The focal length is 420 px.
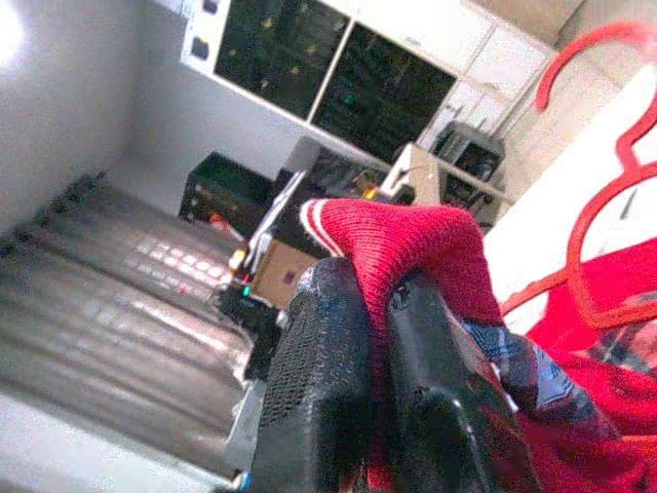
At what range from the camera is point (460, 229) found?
3.65 inches

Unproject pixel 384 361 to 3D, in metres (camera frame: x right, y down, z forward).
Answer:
(0.009, 0.020, 0.071)

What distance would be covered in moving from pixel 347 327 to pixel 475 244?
4.7cm

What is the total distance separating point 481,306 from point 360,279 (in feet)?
0.14

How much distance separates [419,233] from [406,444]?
0.132ft

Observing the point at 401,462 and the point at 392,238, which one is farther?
the point at 392,238

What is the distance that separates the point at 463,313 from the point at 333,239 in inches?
1.48

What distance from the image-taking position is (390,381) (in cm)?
6.9

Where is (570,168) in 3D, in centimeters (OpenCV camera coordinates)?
(34.1, -10.9, 58.0)

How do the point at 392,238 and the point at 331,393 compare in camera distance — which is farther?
the point at 392,238

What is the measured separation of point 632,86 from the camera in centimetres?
51.9

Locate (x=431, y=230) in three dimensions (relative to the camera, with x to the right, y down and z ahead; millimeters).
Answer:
(21, -3, 86)

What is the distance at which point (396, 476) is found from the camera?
0.06m

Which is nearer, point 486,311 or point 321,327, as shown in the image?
point 321,327

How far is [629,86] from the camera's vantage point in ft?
1.72

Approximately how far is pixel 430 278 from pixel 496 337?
0.131ft

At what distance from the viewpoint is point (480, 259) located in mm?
99

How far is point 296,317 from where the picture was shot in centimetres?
7.4

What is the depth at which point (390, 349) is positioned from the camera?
0.07m

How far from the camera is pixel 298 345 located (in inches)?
2.60
